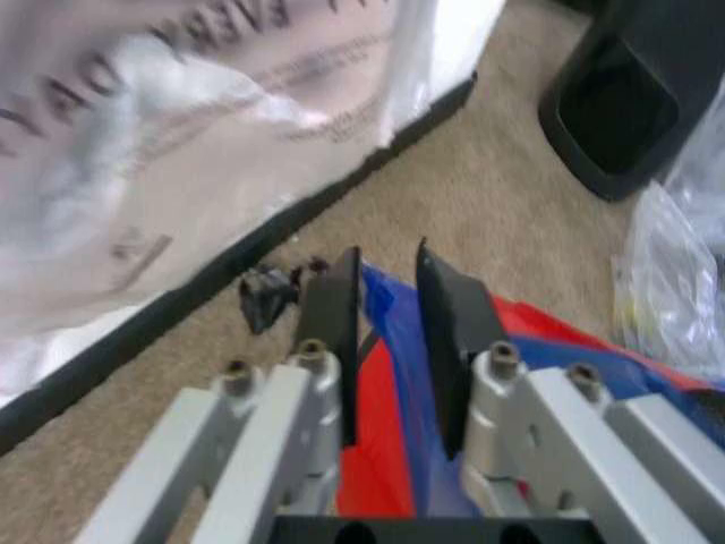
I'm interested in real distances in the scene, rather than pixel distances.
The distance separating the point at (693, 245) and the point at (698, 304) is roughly 6.7cm.
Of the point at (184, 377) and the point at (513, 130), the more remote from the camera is the point at (513, 130).
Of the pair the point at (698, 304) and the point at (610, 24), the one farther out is the point at (610, 24).
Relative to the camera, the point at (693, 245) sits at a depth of 53.0cm.
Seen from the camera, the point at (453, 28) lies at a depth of 46.7cm.
